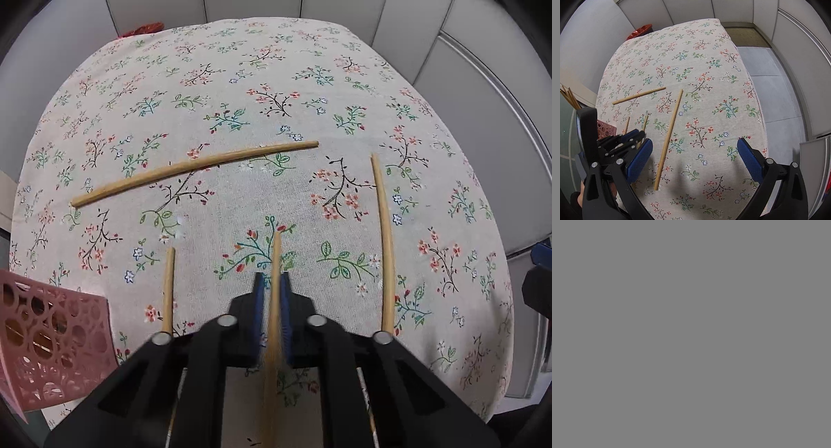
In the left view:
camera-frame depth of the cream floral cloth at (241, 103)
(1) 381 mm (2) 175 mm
2
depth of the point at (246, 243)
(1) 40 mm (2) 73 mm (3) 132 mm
3
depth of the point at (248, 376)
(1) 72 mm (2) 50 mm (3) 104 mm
3
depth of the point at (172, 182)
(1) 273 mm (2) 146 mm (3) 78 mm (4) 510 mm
2
